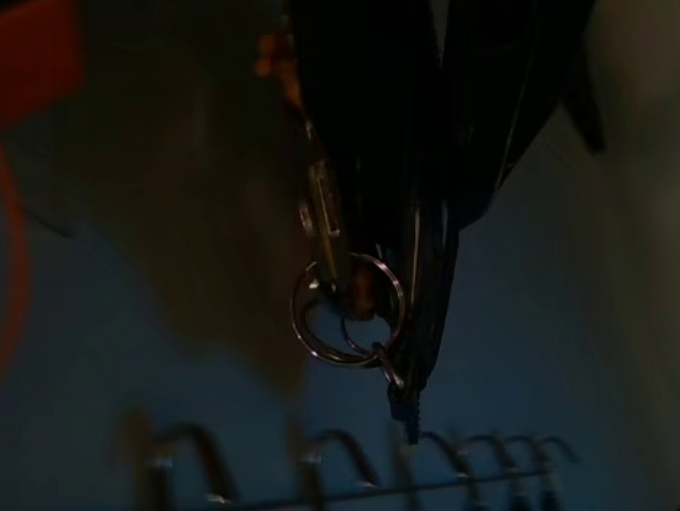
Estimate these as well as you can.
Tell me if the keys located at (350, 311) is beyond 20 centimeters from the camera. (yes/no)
no
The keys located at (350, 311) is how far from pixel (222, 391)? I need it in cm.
4.1 centimeters
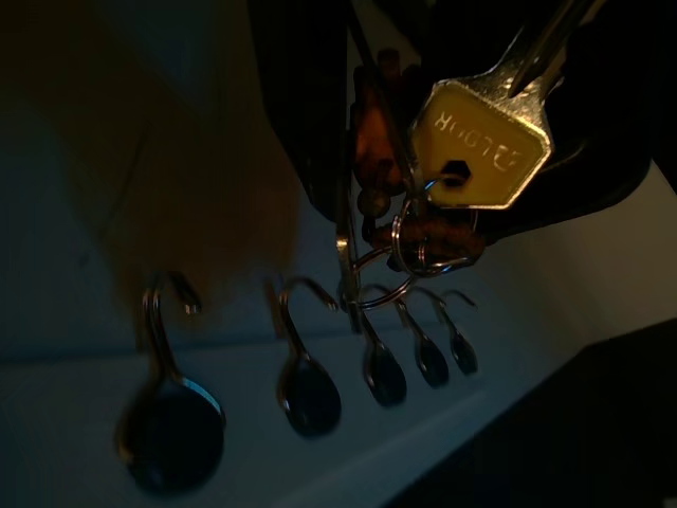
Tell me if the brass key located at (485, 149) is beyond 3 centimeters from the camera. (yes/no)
yes
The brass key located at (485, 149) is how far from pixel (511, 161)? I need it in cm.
0.5 centimeters
